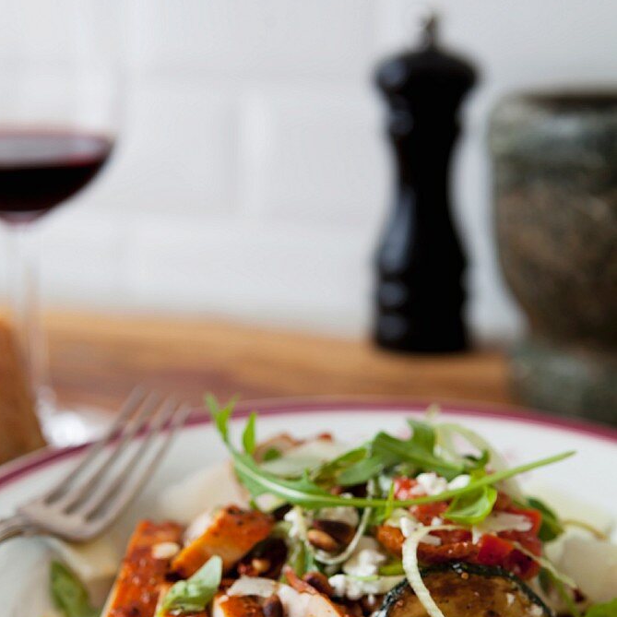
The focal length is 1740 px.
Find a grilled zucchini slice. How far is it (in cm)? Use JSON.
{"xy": [468, 611], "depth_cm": 55.4}
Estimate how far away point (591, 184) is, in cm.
83.0
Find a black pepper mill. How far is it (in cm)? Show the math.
Location: (423, 203)
Endpoints: (421, 349), (426, 20)
Size in pixels = √((426 - 421)² + (349 - 20)²) = 329 px
Physical size ≈ 18.5 cm
Depth = focal length × physical size / size in pixels = 1740 × 18.5 / 329 = 97.8 cm
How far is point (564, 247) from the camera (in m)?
0.856
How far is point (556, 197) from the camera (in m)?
0.848
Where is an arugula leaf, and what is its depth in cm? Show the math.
Location: (377, 449)
Endpoints: (234, 468), (569, 456)
Size in pixels = √((569 - 234)² + (468 - 456)²) = 335 px
Physical size ≈ 11.5 cm
Depth = focal length × physical size / size in pixels = 1740 × 11.5 / 335 = 59.7 cm
